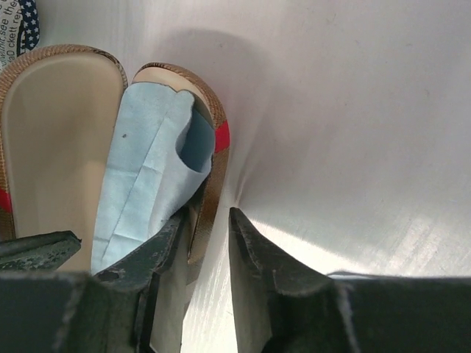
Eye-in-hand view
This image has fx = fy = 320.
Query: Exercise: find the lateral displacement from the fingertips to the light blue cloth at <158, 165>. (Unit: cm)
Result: 2.0 cm to the left.
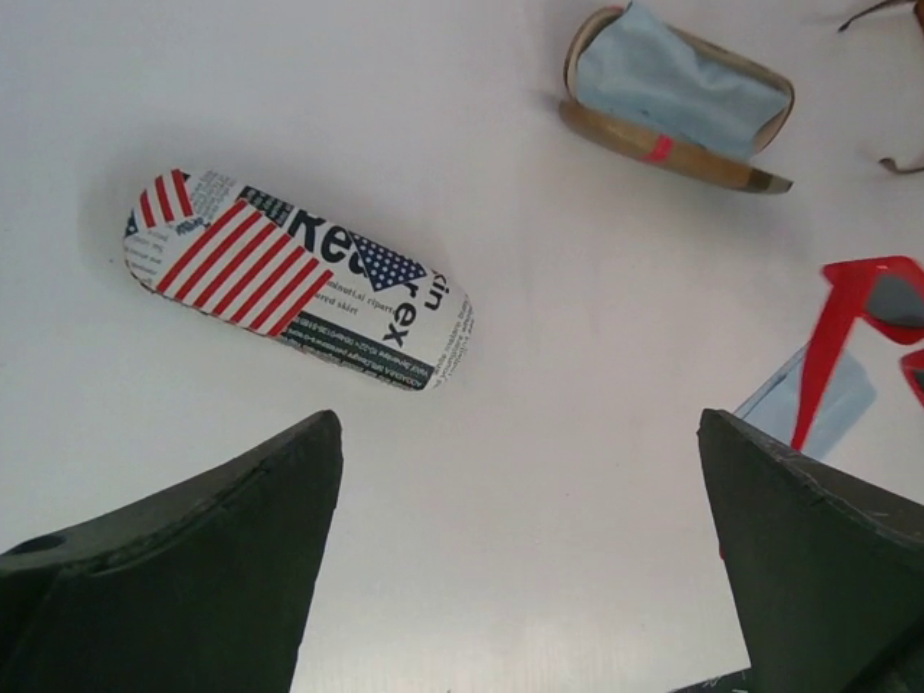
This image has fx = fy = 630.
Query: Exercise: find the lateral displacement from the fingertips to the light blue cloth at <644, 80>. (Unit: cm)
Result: 7.5 cm to the right.
